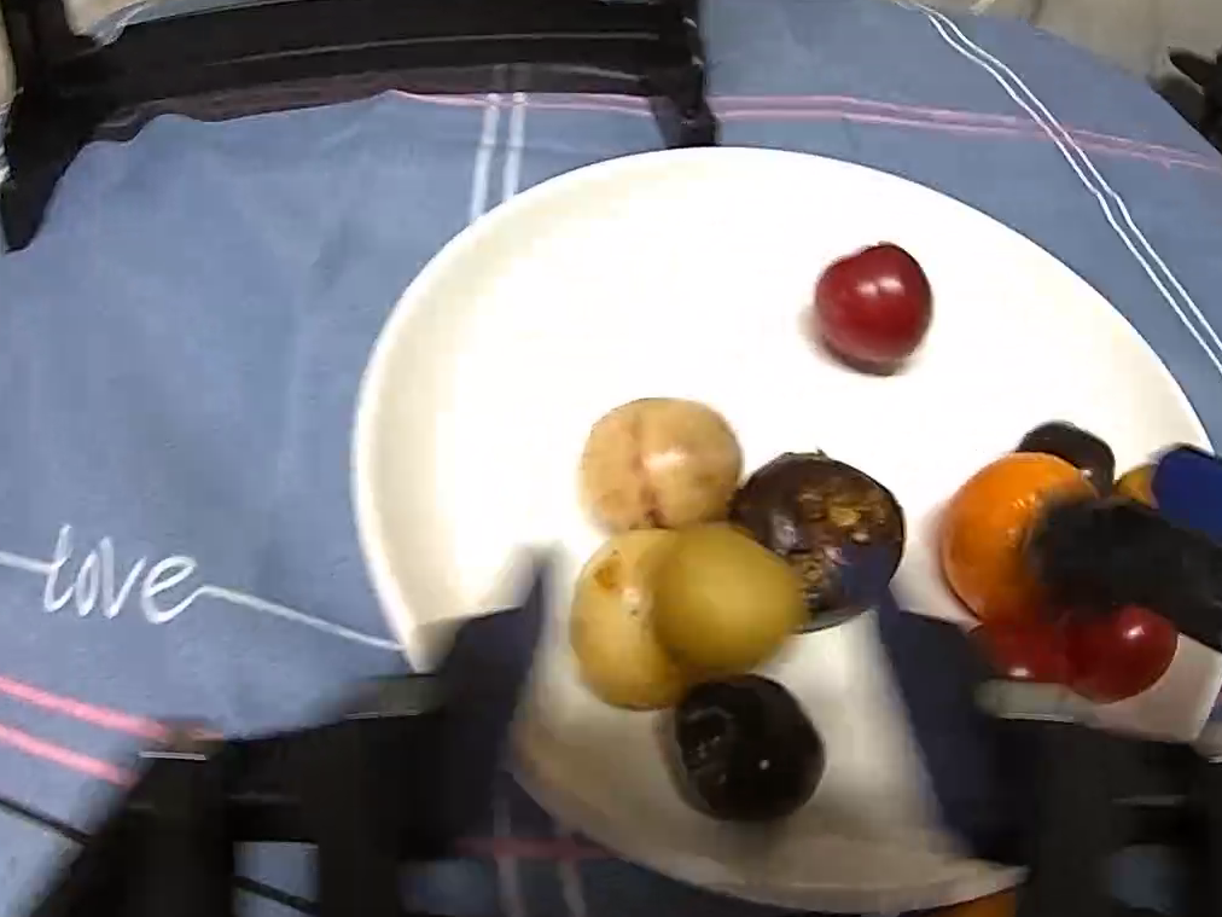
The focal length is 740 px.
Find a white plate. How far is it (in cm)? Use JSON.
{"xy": [662, 273], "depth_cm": 25.0}
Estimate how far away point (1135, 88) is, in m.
0.493
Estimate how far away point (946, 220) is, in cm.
27.4
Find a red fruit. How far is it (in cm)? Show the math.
Pixel: (871, 301)
Edge pixels: (820, 334), (929, 285)
Apparent span = sqrt((929 - 820)^2 + (334 - 285)^2) = 120 px
Real span: about 3.8 cm
Depth = focal length * real span / apparent span = 740 * 3.8 / 120 = 23.4 cm
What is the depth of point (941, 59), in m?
0.438
